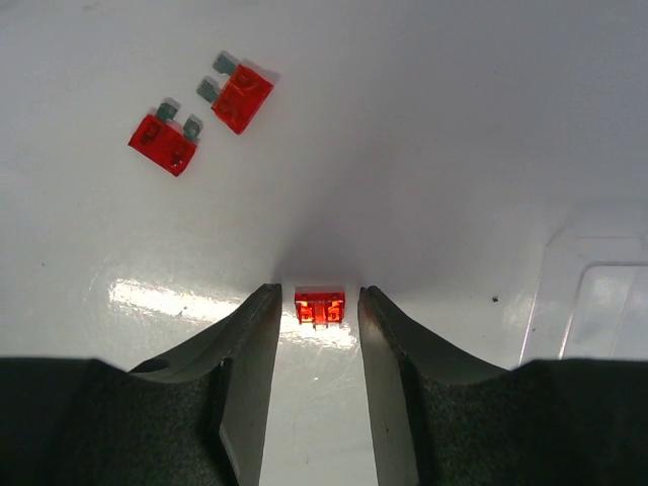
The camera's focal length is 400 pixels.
How far off is the loose fuse at 318,307 from the hand's fingertips? Use centimetres. Around 0.6 centimetres, I'd say.
